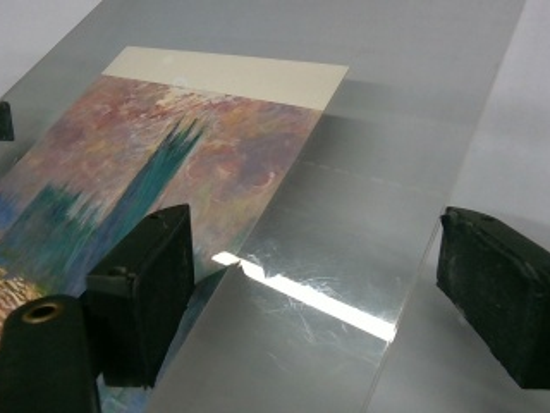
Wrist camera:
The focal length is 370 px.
Could you estimate how far the sheet at (x=385, y=129) is from the camera, in meters? Answer: 0.145 metres
Now find how far pixel (x=514, y=286) is from the sheet at (x=385, y=129). Give it in meters. Answer: 0.090 metres
depth from camera for pixel (x=413, y=320)
Give it in meters. Answer: 0.116 metres
Now determine: pixel (x=514, y=286) or pixel (x=329, y=71), which is farther from the camera? Answer: pixel (x=329, y=71)
Work out which of pixel (x=78, y=200) and pixel (x=466, y=246) is closer to the camera. Answer: pixel (x=466, y=246)
Assess if pixel (x=195, y=85) is at a larger distance from the camera than pixel (x=504, y=61). Answer yes or no. Answer: yes
